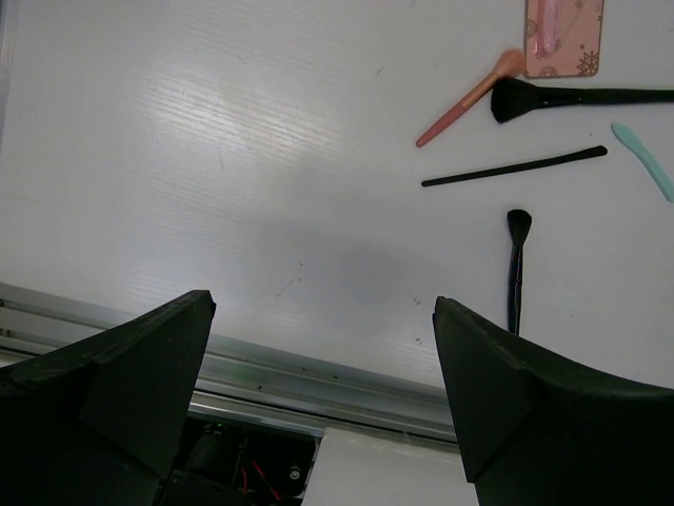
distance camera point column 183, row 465 358mm
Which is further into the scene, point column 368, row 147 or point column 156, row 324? point column 368, row 147
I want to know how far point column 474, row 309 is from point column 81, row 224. 376mm
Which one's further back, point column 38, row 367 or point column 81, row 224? point column 81, row 224
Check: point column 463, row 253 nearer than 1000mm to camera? yes
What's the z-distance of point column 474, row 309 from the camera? 411mm
